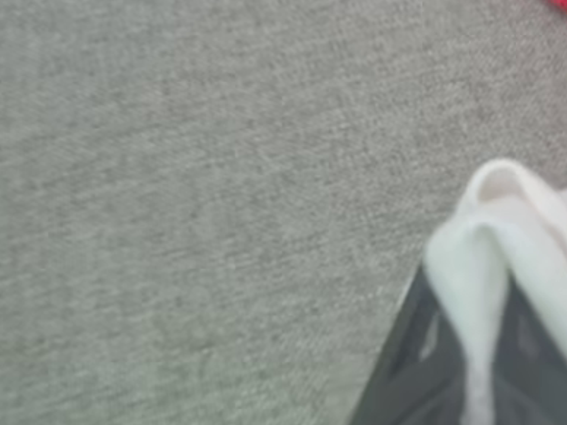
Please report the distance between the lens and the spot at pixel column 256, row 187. About 13.2 cm.
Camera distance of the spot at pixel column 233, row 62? About 14.8 cm.
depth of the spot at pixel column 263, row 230 About 12.7 cm.
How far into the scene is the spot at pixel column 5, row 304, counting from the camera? About 13.4 cm.
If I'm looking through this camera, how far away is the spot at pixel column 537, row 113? About 12.3 cm.
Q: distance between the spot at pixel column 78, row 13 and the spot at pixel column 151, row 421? About 9.1 cm.
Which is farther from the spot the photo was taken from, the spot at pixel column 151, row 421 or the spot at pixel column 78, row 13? The spot at pixel column 78, row 13.
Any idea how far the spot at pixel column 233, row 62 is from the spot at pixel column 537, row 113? About 6.0 cm.
